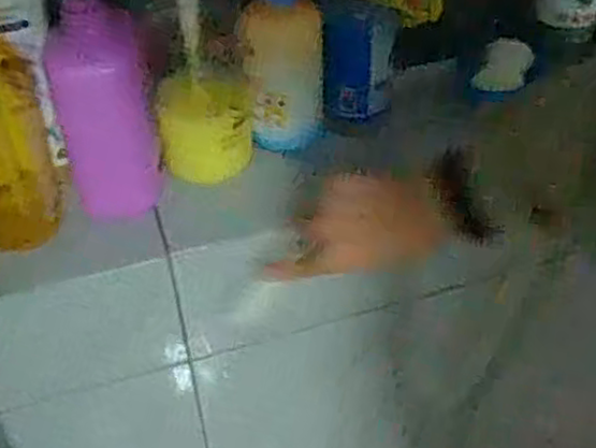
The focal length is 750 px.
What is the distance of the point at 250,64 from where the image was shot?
0.657 metres

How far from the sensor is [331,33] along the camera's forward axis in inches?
26.26

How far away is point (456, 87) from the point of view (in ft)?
2.347

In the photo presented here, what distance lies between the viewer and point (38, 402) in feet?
2.312

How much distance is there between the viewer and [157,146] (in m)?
0.662

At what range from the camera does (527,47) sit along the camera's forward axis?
734mm

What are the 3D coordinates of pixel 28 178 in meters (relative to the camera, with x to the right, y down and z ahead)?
(-0.233, -0.039, 0.640)

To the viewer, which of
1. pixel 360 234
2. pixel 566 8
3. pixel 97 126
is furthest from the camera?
pixel 566 8

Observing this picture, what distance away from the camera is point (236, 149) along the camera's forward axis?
68.3 centimetres

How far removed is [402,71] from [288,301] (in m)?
0.246

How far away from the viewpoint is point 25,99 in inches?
24.20

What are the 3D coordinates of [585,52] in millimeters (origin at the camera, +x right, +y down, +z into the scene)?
(282, -169, 748)

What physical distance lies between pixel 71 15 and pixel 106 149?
12.1 centimetres

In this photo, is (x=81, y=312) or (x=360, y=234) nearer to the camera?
(x=360, y=234)

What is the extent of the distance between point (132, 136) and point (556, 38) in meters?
0.422

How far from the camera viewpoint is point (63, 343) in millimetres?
669

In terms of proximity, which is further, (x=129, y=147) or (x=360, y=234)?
(x=129, y=147)

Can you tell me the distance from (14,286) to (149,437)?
28.0cm

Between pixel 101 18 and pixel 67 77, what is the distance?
2.33 inches

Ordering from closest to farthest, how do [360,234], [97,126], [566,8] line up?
[360,234]
[97,126]
[566,8]

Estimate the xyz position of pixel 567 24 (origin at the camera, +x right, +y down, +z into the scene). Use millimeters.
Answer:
(260, -194, 736)

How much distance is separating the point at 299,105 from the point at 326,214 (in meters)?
0.158

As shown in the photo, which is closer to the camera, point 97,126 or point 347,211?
point 347,211
